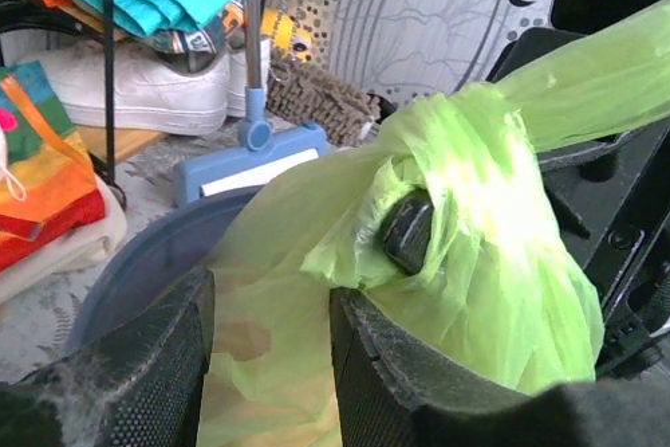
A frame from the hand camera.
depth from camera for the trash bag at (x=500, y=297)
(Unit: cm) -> 12.6
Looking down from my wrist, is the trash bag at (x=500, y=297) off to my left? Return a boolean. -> false
